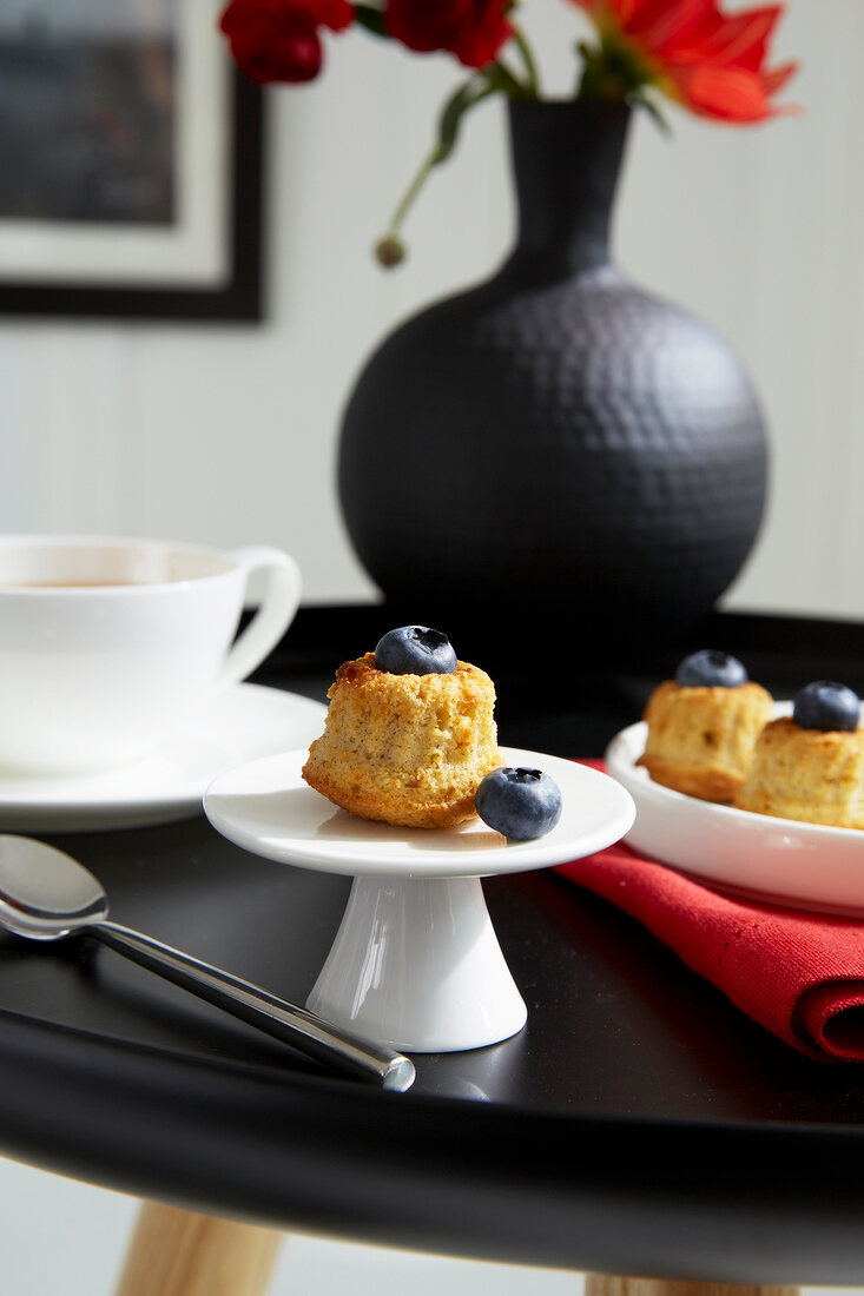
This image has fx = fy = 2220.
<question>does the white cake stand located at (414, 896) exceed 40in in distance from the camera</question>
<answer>no</answer>
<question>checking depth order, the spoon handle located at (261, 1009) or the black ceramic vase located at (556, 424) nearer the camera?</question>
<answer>spoon handle</answer>
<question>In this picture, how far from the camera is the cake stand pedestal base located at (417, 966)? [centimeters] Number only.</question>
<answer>47.5</answer>
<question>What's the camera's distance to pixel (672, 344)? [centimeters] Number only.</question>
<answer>78.8</answer>
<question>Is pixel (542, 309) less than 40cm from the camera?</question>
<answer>no</answer>
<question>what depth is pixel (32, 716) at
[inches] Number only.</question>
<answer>24.3</answer>
